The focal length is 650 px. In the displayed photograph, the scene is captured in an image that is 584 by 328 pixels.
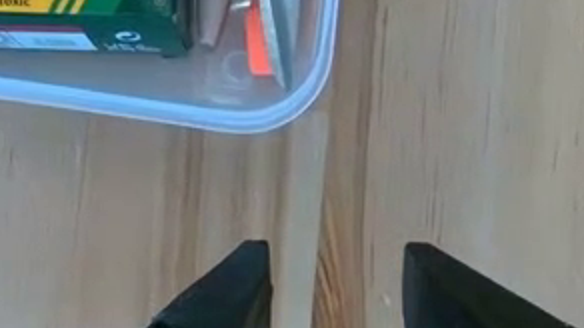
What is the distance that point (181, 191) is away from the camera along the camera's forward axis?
160 millimetres

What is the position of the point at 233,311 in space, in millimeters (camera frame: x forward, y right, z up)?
(77, -7, -18)

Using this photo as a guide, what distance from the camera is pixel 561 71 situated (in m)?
0.169

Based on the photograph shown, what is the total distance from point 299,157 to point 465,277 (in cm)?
7.7

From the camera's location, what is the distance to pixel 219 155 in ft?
0.529

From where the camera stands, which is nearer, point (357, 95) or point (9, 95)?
point (9, 95)

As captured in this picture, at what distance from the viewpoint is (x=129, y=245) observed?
0.159 metres

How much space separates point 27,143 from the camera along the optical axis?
15.8 centimetres

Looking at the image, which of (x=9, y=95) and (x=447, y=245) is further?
(x=447, y=245)

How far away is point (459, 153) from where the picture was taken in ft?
0.543

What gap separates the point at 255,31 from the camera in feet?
0.496

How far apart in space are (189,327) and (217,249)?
0.288 ft

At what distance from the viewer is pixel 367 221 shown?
0.536 feet

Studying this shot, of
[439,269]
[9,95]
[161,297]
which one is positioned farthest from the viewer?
[161,297]

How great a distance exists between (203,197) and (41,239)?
0.041m

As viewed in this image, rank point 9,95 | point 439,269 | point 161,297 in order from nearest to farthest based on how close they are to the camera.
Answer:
point 439,269
point 9,95
point 161,297

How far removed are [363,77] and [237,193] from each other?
43 millimetres

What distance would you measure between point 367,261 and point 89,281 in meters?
0.069

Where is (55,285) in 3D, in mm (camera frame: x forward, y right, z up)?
(157, -58, -30)

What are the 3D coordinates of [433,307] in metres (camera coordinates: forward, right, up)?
(0.089, 0.019, -0.020)

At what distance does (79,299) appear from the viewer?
158 mm

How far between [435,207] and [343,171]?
0.025m

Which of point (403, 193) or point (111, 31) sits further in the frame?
point (403, 193)
